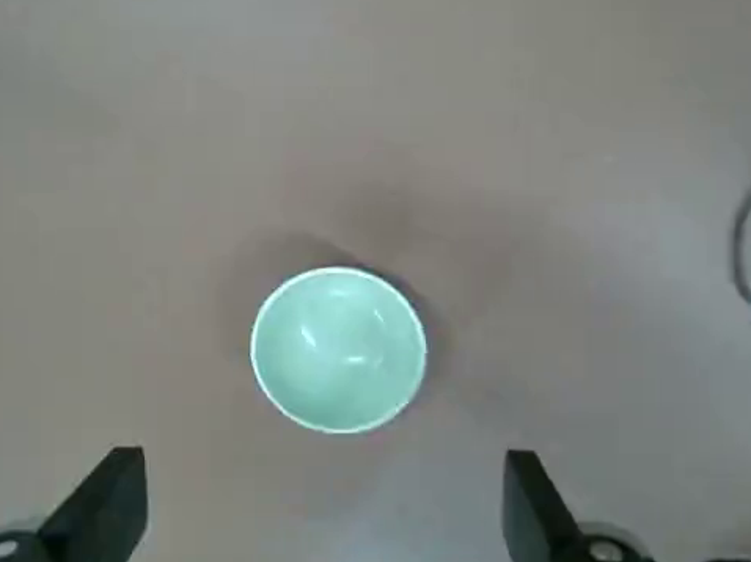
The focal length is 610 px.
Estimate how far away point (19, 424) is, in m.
0.503
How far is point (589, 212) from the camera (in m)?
0.448
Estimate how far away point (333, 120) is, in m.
0.441
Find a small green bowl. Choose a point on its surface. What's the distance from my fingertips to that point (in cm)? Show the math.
Where the fingertips would meet: at (328, 459), depth ≈ 15.6 cm
Small green bowl: at (338, 346), depth ≈ 46.8 cm
Forward = object depth - fingertip depth = 46.8 - 15.6 = 31.2 cm
Right of the fingertips ≈ -0.9 cm
Down from the fingertips ≈ 1.4 cm
Straight-line distance = √(forward² + right² + down²) = √(31.2² + (-0.9)² + 1.4²) = 31.2 cm
